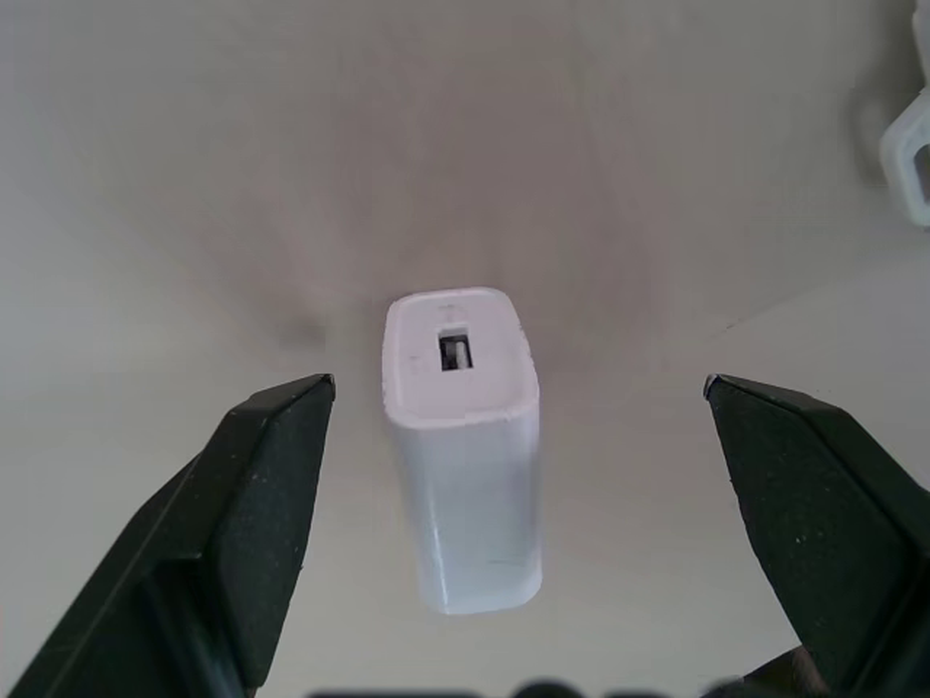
Can you estimate how long the small white plastic charger block near 461,444 is?
Options: 12 cm | 6 cm | 51 cm | 25 cm
-> 6 cm
Ignore everything else; how wide is the small white plastic charger block near 461,444? Report lengths in cm. No need to be exact.
-> 2 cm
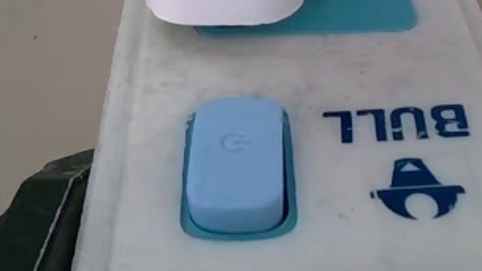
Ignore everything else; how wide is the pale blue rocker switch near 235,164? Report lengths in cm. No need to be exact.
-> 1 cm
